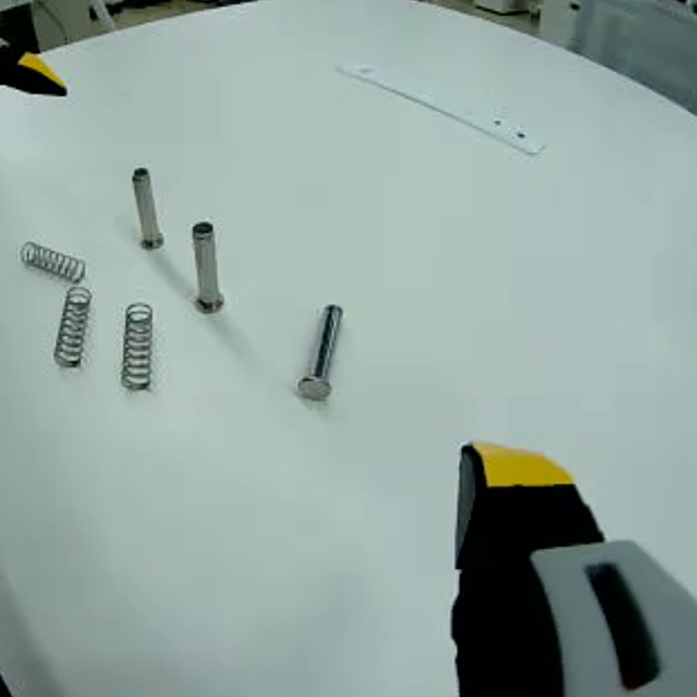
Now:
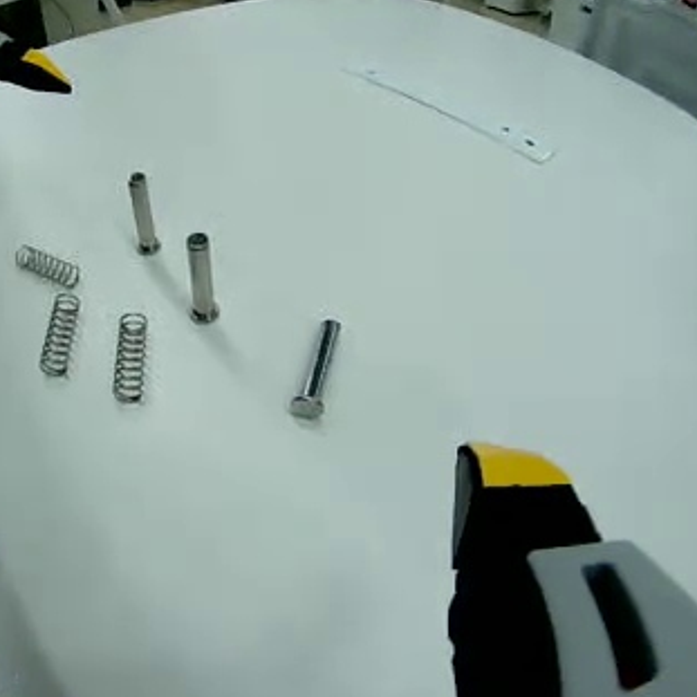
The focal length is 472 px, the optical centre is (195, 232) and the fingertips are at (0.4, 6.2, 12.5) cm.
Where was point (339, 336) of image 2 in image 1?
[342, 321]
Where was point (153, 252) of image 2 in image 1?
[157, 246]
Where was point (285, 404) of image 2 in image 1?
[293, 386]
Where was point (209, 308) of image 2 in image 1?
[214, 297]
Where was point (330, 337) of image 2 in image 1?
[333, 322]
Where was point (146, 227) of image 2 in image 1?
[150, 222]
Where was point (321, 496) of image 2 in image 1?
[329, 479]
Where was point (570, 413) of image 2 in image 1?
[567, 400]
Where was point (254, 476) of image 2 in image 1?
[263, 460]
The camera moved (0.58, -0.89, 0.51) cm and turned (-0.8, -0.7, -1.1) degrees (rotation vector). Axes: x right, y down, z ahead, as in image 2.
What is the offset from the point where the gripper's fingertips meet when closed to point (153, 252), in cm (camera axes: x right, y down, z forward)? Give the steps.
In image 1: (157, 246)
Lens distortion: small
With the camera's turn undone = (157, 246) rotated by (0.8, 0.7, 1.1) degrees = (163, 239)
Shift in y = 239 - 252 = -13 px
Pixels from centre = 239 - 232 = 7 px
Depth = (focal length * move down - pixels from centre * move ahead) / shift = (472 * (-0.89) - 7 * 0.51) / (-13) = (-420.08 - 3.57) / (-13) = -423.65 / (-13) = 32.6 cm
Right of the camera = (x - centre x) * depth / focal length = (153 - 195) * 32.6 / 472 = -2.9 cm
Down from the camera = (y - centre y) * depth / focal length = (252 - 232) * 32.6 / 472 = 1.4 cm
Offset = (right, down, depth) - fingertips = (-2.9, 1.4, 32.6) - (0.4, 6.2, 12.5) = (-3.3, -4.8, 20.1) cm
Would the fingertips close on that exact spot? no
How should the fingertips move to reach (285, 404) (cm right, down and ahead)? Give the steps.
In image 1: (293, 386)
Lens distortion: too large to triangulate
Estimated depth ≈ 22.7 cm
Right of the camera ≈ 4.6 cm
Down from the camera ≈ 8.8 cm
Offset = (right, down, depth) - fingertips = (4.6, 8.8, 22.7) - (0.4, 6.2, 12.5) = (4.2, 2.6, 10.2) cm
Would the fingertips close on that exact spot? no
